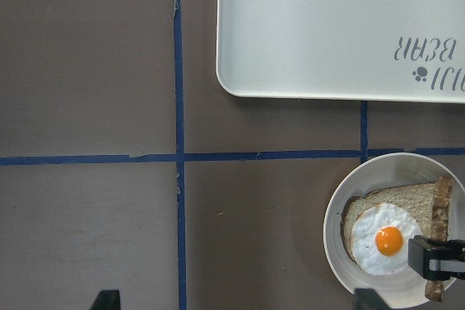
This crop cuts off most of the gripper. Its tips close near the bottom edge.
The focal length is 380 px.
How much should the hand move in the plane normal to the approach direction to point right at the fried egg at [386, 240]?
8.3 inches to the right, then 2.9 inches down
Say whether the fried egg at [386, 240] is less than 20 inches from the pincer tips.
yes
